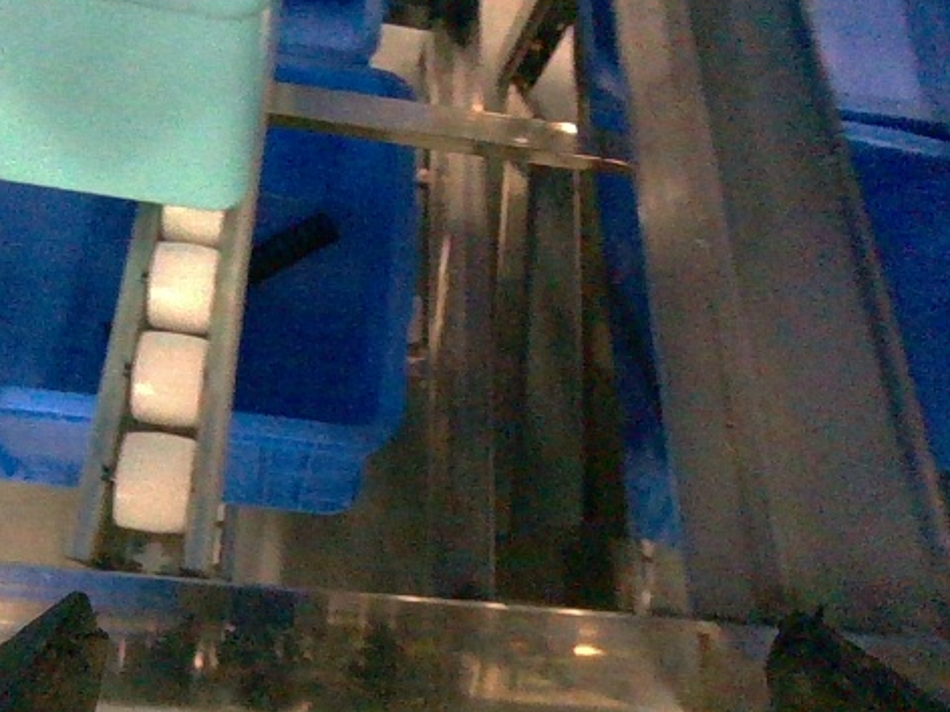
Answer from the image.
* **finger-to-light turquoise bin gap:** 20.3 cm
